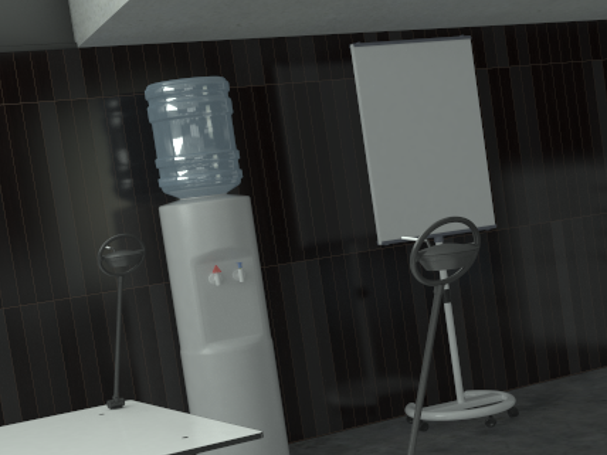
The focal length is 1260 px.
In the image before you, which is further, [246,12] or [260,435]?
[246,12]

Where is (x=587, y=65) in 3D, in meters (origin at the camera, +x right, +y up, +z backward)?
(1.62, 0.92, -7.22)

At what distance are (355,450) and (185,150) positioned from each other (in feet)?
5.30

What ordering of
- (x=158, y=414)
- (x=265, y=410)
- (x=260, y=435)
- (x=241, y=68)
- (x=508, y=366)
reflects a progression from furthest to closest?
1. (x=508, y=366)
2. (x=241, y=68)
3. (x=265, y=410)
4. (x=158, y=414)
5. (x=260, y=435)

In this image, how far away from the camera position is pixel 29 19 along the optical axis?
5556 mm

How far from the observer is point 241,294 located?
18.2 feet

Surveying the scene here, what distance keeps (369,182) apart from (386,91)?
576mm

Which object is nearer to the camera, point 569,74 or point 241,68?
point 241,68

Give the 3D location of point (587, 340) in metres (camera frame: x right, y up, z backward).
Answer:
(1.62, -0.65, -7.15)

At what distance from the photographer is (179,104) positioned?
5440 millimetres

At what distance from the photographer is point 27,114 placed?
553cm

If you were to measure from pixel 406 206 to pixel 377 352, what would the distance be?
83cm

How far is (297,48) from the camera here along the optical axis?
625 centimetres

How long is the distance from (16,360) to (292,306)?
141 centimetres

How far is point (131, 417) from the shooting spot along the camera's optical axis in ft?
12.1

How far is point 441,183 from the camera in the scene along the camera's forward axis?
6154 millimetres

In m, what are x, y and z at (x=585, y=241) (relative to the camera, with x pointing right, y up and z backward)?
(1.60, -0.08, -7.15)

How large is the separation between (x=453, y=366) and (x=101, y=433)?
2980mm

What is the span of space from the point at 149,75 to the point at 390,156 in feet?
3.94

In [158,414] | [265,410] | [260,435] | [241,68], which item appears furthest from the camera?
[241,68]

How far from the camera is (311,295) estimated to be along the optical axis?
6.23 m

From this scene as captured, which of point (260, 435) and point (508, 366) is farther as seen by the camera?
point (508, 366)

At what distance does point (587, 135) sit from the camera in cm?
719
